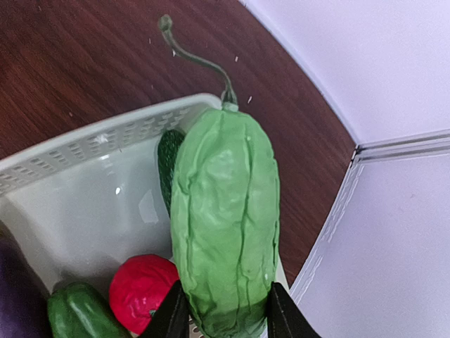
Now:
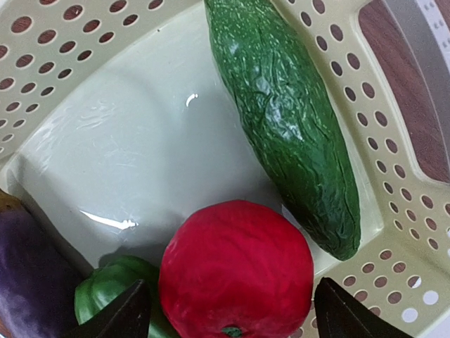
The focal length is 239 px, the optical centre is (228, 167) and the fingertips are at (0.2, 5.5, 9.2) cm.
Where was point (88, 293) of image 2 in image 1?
[64, 298]
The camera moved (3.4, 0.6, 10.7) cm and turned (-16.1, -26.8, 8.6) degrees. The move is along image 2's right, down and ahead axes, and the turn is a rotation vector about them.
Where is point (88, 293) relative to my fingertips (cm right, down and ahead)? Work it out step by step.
Same point in image 1: (64, 298)
Lens distortion: too large to triangulate
Depth by eye ≈ 9.3 cm
Right of the camera ≈ -6.9 cm
Down from the camera ≈ 6.2 cm
Offset = (right, down, depth) - fingertips = (-6.9, 6.2, 9.3) - (0.2, 5.5, 9.2) = (-7.1, 0.7, 0.1) cm
Would closing now pinch that exact spot? no
